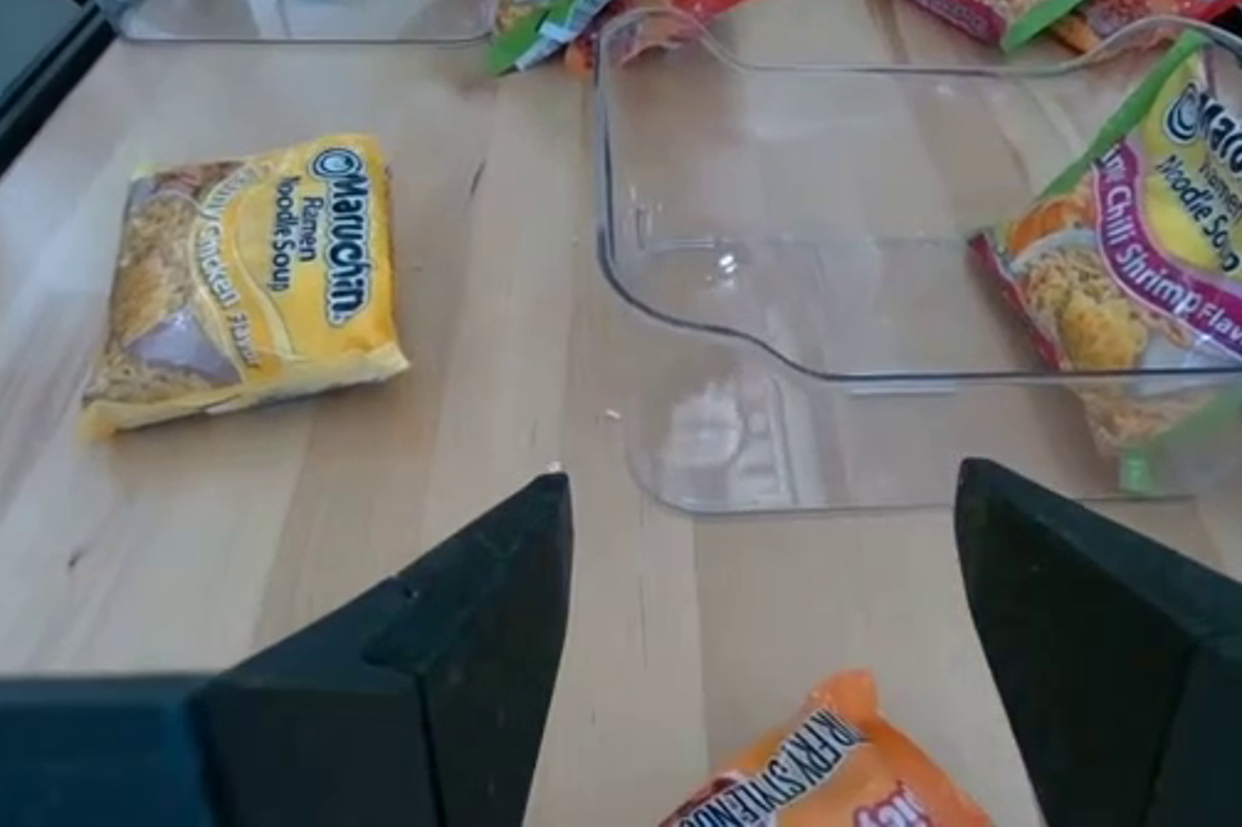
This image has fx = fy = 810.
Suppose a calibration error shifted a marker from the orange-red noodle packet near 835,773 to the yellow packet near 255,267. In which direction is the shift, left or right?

Left.

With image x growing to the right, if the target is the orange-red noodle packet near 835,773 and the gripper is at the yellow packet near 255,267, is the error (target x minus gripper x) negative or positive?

Positive.

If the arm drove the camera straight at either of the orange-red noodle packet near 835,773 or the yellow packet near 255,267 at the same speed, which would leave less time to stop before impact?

The orange-red noodle packet.

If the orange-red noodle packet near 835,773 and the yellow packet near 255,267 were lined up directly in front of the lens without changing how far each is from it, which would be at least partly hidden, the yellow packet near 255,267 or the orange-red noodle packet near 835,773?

The yellow packet.

